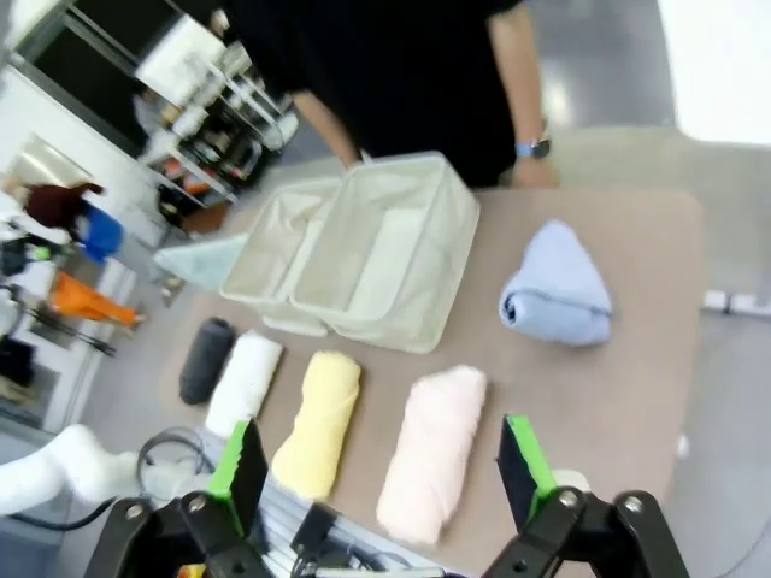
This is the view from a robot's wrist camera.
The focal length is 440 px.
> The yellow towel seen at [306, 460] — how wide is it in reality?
79 millimetres
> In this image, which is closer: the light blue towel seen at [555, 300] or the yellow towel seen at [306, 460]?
the light blue towel
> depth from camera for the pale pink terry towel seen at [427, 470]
514 millimetres
